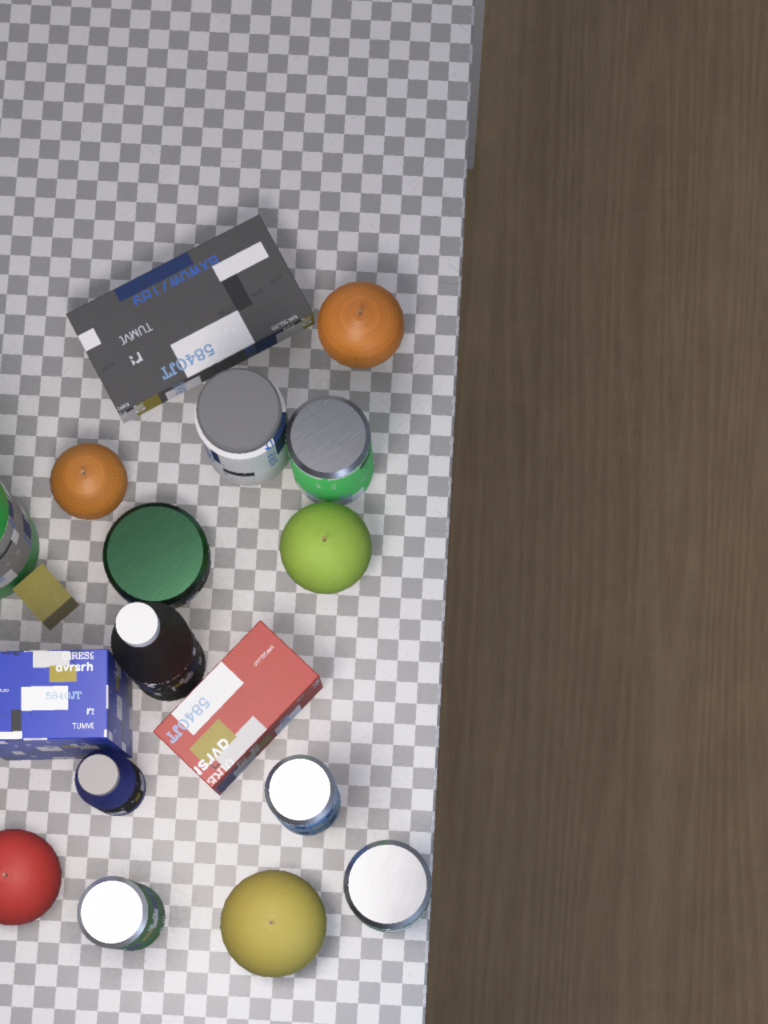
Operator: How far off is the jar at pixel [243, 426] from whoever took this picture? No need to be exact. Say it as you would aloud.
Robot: one hundred eighty-nine centimetres
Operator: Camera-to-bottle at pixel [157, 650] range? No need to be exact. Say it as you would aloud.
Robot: one hundred eighty-one centimetres
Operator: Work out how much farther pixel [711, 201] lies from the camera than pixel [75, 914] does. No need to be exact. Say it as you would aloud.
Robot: seventy-seven centimetres
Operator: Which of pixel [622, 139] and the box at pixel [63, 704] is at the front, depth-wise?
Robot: the box at pixel [63, 704]
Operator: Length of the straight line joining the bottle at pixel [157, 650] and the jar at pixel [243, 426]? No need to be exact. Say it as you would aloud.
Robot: nineteen centimetres
